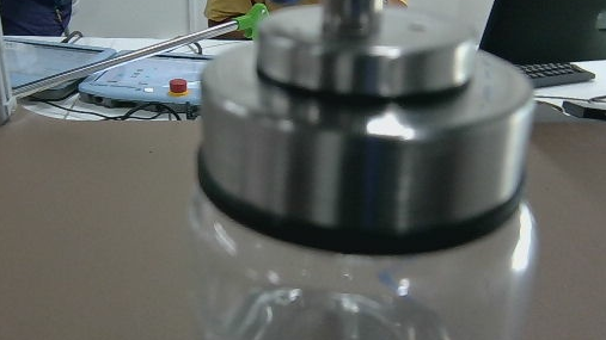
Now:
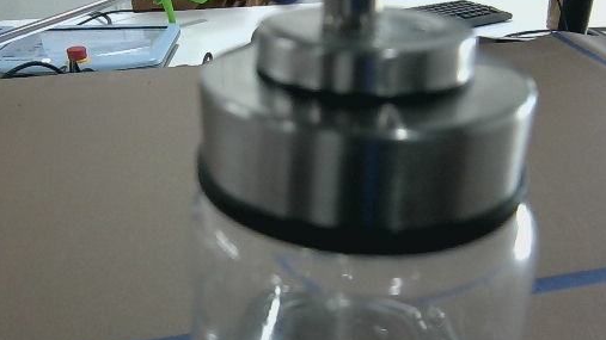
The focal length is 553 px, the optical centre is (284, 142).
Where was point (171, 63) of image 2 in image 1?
hidden
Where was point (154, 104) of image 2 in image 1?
hidden
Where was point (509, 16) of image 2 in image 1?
[592, 75]
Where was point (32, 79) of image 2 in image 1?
[155, 122]
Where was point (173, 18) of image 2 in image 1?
hidden
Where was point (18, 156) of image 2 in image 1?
[158, 209]
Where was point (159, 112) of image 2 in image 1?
hidden
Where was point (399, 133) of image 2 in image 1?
moved
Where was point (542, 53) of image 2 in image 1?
out of view
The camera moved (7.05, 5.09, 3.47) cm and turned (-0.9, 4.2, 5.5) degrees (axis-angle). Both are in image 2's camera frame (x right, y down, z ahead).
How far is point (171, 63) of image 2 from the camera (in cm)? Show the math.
Same point in image 1: hidden, so can't triangulate
Estimated depth: about 91.8 cm
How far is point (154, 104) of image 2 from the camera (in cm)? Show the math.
Same point in image 1: hidden, so can't triangulate
Estimated depth: about 51.8 cm
